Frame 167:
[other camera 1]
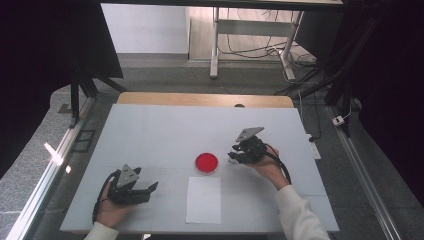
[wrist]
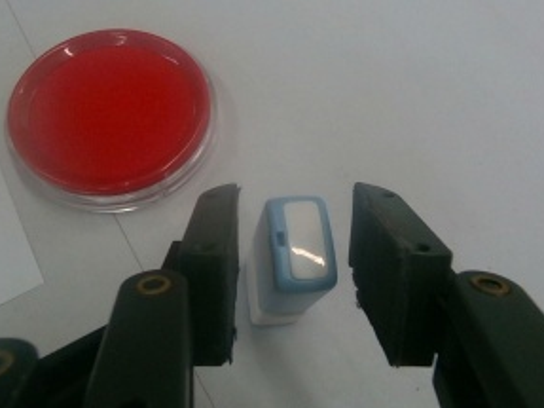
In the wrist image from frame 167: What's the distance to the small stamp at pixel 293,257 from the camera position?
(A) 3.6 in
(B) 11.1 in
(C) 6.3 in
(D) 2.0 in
(A)
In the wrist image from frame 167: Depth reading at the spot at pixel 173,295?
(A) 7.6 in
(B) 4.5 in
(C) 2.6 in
(C)
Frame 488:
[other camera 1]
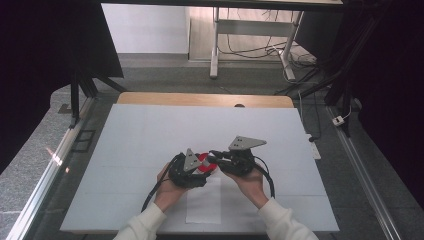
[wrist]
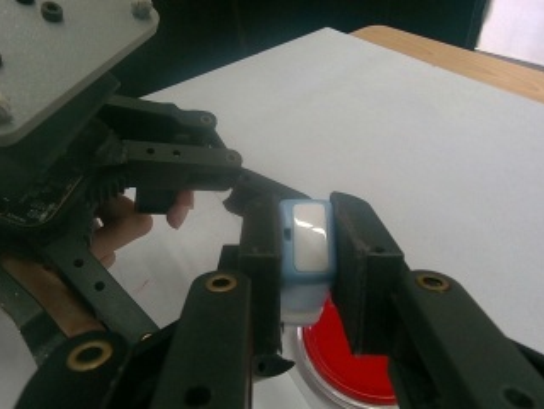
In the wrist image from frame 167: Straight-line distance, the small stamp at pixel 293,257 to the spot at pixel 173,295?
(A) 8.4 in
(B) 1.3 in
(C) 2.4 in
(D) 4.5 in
(B)
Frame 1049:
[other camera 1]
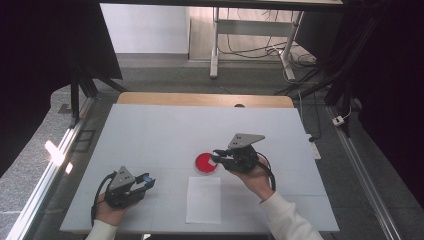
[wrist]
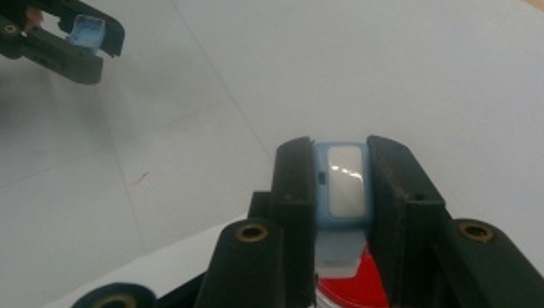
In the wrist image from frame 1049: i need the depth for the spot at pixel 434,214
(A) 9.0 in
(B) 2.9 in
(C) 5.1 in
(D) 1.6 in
(B)
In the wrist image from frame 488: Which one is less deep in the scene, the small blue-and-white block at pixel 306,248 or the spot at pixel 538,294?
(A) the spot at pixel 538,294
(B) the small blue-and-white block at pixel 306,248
(B)
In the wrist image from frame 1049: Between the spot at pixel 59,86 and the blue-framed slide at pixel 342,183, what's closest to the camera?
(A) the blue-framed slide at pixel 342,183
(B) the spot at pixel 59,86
(A)
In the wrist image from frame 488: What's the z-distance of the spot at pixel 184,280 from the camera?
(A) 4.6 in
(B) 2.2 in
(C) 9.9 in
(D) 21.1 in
(C)
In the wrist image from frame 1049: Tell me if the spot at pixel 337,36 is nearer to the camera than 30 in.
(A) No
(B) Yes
(B)
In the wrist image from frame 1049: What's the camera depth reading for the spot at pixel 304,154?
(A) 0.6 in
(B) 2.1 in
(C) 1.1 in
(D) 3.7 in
(D)
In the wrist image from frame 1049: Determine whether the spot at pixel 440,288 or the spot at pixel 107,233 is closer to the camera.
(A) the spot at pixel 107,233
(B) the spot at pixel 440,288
(B)
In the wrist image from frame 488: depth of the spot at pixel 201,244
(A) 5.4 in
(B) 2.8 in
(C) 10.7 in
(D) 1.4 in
(C)
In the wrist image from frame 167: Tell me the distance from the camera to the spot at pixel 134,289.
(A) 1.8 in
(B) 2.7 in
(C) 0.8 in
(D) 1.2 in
(B)
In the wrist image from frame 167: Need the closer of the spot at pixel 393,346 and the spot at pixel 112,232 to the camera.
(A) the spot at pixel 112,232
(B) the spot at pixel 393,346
(B)
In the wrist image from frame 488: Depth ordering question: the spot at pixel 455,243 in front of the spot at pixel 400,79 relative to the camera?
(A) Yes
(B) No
(A)
